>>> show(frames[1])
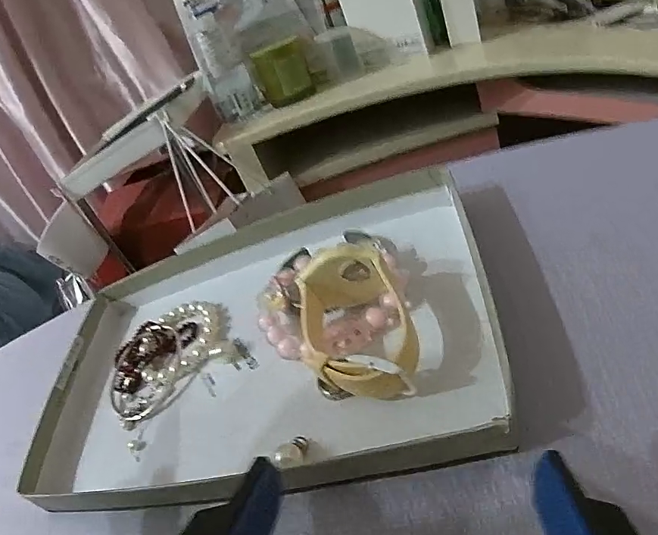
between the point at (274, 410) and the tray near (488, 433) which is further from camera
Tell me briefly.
Probably the point at (274, 410).

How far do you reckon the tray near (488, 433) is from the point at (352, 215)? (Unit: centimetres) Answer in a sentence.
That's roughly 19.3 centimeters.

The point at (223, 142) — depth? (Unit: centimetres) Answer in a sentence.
The point at (223, 142) sits about 64.7 centimeters away.

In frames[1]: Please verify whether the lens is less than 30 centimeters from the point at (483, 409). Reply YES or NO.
YES.

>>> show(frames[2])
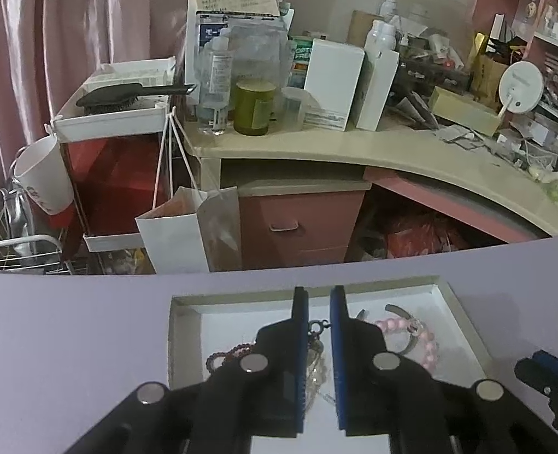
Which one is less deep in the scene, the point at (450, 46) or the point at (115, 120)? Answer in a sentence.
The point at (115, 120) is closest.

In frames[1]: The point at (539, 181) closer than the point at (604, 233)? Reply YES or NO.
NO.

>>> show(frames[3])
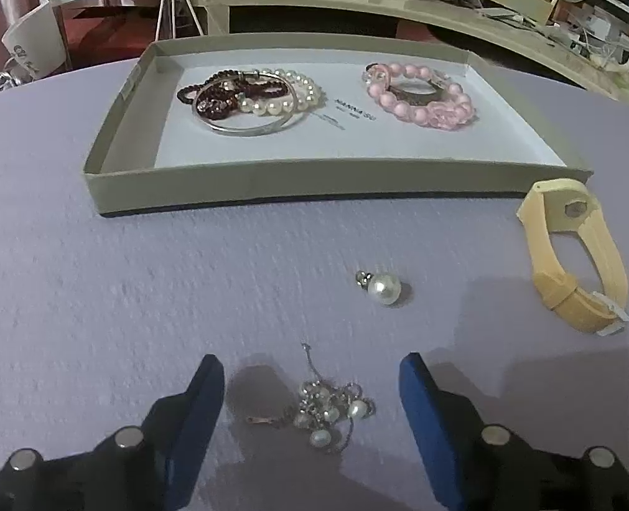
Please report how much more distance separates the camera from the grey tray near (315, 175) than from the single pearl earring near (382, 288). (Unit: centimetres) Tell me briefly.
Roughly 2.5 centimeters farther from the camera.

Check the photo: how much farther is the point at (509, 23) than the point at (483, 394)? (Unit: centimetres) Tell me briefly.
Just about 55.1 centimeters.

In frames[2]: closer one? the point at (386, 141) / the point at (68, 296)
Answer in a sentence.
The closer one is the point at (68, 296).

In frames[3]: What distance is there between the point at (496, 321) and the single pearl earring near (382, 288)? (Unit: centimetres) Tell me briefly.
~5.5 centimeters

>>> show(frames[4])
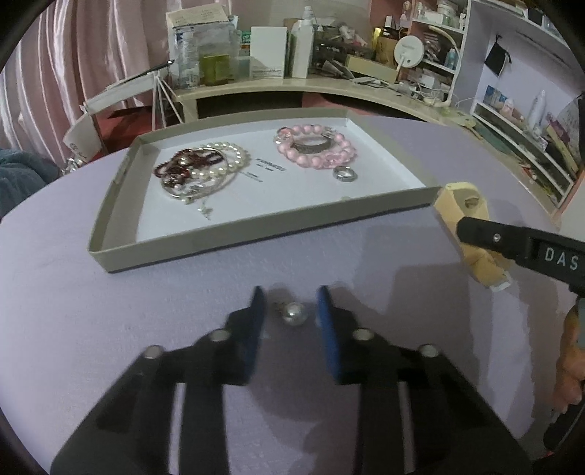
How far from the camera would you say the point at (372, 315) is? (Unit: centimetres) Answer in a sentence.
The depth is 12.5 centimeters.

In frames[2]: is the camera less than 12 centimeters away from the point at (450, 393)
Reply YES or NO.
YES.

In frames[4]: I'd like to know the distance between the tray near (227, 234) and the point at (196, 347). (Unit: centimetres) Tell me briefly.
About 8.2 centimeters apart.

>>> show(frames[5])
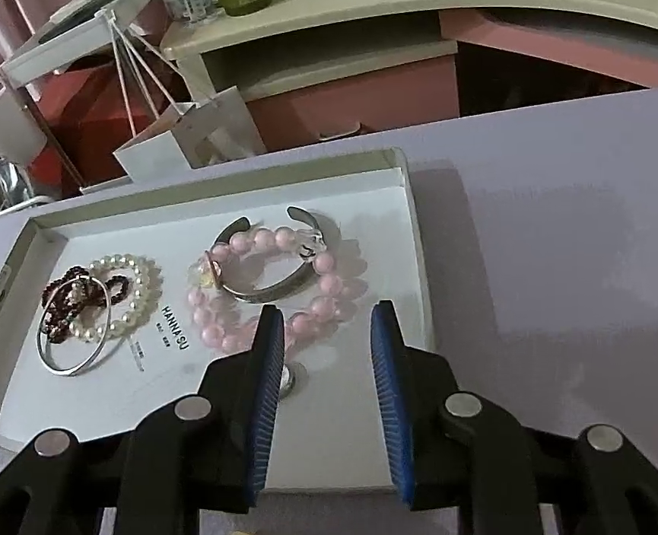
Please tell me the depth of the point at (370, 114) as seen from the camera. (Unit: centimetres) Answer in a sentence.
The point at (370, 114) sits about 67.5 centimeters away.

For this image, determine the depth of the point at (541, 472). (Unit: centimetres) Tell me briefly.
Estimated at 6.9 centimeters.

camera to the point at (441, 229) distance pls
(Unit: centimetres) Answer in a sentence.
The camera is 26.0 centimeters from the point at (441, 229).

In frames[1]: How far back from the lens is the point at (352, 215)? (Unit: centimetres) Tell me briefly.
31.3 centimeters or so.

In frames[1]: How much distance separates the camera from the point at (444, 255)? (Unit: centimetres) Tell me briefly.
Roughly 26.3 centimeters.

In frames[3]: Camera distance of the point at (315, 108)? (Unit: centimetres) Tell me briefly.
Roughly 24.9 centimeters.

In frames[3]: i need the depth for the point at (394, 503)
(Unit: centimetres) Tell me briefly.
Roughly 10.4 centimeters.

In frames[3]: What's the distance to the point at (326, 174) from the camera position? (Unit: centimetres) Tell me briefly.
Approximately 17.6 centimeters.

